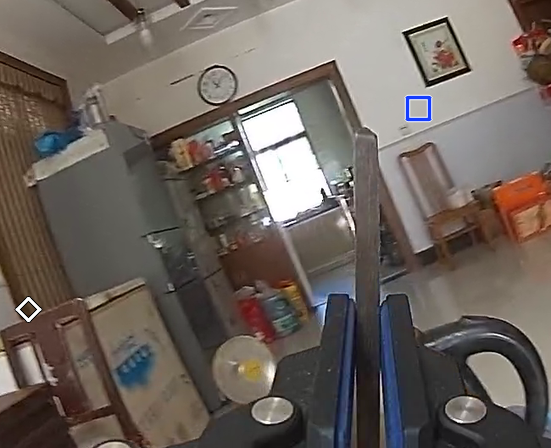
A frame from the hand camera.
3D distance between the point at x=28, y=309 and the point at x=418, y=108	3.54 metres.
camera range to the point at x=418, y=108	4.43 metres.
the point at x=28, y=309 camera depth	2.52 metres.
